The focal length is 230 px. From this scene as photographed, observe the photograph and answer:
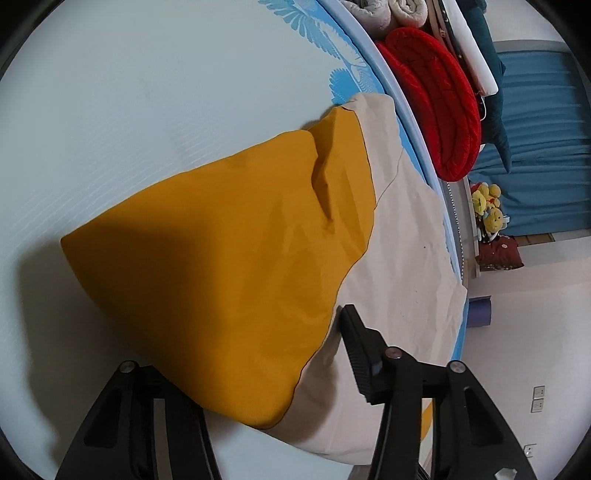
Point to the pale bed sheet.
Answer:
(110, 92)

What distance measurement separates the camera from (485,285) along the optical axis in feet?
3.90

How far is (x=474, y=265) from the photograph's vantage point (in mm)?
1259

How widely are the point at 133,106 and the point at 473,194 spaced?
61.88 inches

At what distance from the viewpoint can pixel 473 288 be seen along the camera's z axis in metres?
1.26

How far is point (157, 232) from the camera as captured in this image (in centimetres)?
7.4

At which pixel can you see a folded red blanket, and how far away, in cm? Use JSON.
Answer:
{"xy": [436, 100], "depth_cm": 50.4}

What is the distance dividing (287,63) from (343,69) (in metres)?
0.17

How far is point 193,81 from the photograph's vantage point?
0.10 meters

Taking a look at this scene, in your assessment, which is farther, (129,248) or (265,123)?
(265,123)

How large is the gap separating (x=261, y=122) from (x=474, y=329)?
5.956ft

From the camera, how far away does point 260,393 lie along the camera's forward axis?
0.08 meters

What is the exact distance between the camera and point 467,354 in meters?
1.09

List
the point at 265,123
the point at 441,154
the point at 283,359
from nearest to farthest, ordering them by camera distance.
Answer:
the point at 283,359 < the point at 265,123 < the point at 441,154

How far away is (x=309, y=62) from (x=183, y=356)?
0.31 meters

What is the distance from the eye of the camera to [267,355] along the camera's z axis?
8.5 centimetres

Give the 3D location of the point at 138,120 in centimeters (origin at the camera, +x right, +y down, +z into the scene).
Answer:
(-8.2, -6.8, 8.3)

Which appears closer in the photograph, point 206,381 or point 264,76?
point 206,381

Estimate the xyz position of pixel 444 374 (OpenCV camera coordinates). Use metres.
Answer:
(0.059, 0.049, 0.065)
